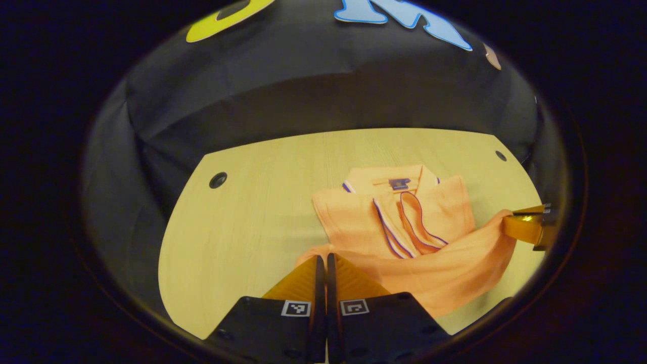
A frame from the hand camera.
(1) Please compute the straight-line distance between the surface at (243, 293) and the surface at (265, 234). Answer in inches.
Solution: 4.7 in
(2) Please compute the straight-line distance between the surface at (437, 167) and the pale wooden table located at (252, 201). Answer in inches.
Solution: 15.9 in
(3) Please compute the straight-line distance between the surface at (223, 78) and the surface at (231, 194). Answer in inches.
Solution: 13.8 in
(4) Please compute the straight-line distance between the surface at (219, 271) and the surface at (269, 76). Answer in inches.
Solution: 18.5 in
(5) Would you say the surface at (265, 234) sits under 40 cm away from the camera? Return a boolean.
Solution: true
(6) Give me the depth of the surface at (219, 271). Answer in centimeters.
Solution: 19.0 cm
